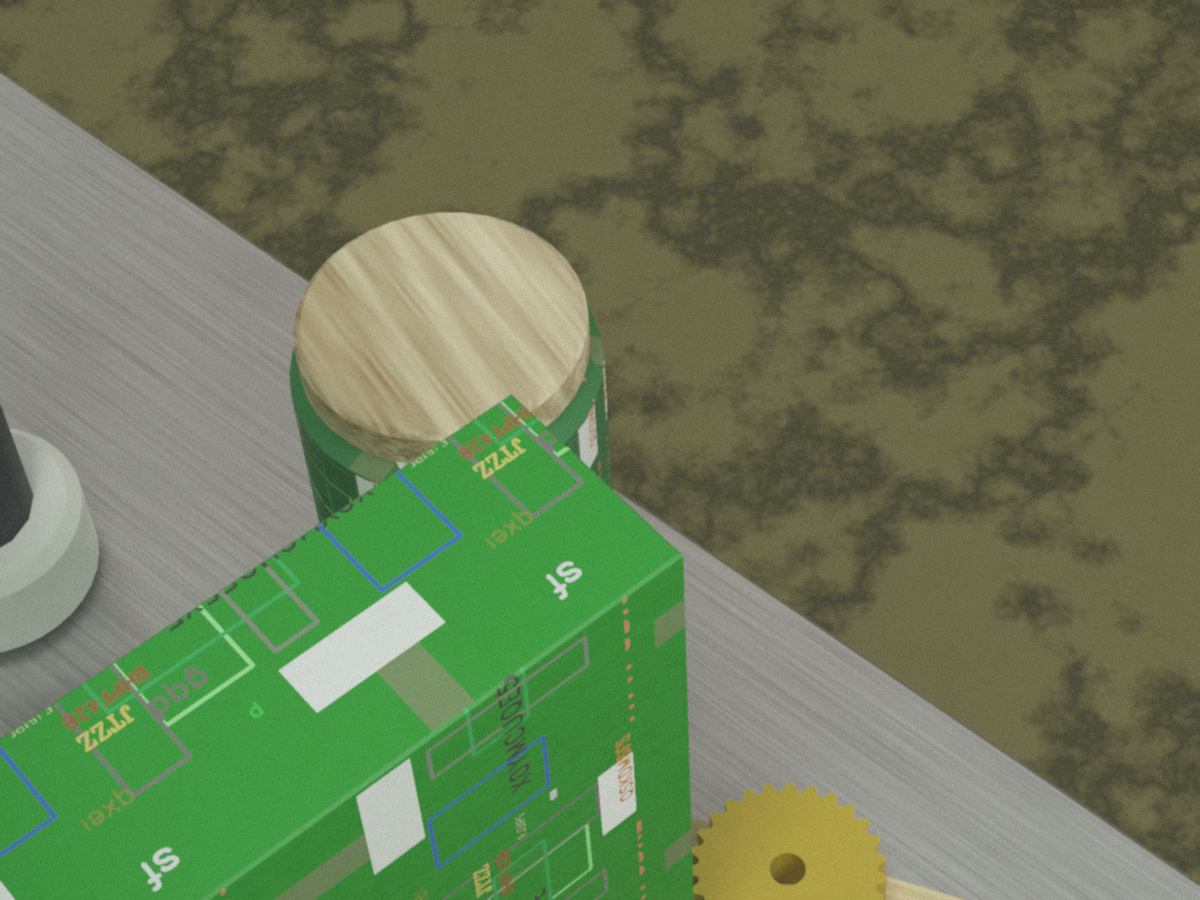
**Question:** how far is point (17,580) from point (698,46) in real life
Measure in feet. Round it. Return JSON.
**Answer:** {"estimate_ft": 4}

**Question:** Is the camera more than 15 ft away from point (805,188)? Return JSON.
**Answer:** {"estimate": false}

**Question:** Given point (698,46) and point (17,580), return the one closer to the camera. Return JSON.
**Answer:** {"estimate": "point (17,580)"}

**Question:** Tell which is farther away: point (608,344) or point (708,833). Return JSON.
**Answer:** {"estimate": "point (608,344)"}

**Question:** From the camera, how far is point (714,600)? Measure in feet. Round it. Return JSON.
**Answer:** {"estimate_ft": 3}

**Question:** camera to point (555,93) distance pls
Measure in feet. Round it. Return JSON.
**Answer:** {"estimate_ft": 6}

